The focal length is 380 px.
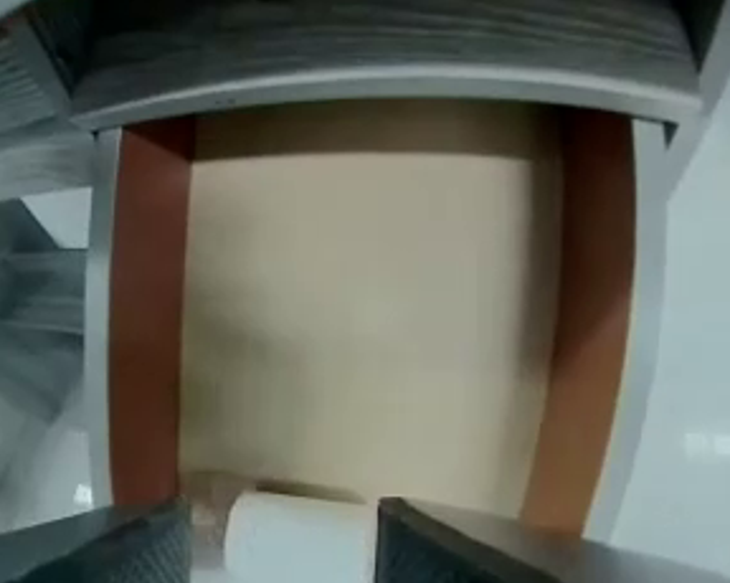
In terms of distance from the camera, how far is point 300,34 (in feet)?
0.32

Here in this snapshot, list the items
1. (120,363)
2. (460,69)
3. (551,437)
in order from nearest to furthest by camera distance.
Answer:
1. (460,69)
2. (120,363)
3. (551,437)

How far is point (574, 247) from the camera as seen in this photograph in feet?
0.50

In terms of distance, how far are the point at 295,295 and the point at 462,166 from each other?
91 mm

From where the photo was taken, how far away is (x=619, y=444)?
0.368 feet

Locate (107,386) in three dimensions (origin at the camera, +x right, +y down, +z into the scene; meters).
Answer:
(-0.090, 0.034, 0.113)

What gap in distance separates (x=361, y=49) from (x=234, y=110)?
0.09m

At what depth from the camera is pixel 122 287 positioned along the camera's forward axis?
0.394ft

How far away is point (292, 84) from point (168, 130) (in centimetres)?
7.8

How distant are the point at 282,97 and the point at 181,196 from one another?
0.08 metres

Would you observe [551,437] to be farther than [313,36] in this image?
Yes

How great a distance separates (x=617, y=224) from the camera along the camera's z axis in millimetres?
122

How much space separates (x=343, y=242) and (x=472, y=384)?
3.22 inches

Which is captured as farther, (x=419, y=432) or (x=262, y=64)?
(x=419, y=432)

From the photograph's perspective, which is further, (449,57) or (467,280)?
(467,280)

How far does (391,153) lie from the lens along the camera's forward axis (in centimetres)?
16.2

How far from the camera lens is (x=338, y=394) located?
0.532 feet

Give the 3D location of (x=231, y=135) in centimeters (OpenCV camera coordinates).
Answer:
(-6.0, -7.4, 16.4)

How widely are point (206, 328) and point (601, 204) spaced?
16.9 cm

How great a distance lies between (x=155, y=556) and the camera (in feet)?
0.23

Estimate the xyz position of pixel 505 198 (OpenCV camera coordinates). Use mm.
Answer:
(61, -39, 161)

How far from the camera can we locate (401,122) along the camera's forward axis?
163 mm

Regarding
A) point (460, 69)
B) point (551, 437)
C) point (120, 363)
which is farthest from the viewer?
point (551, 437)
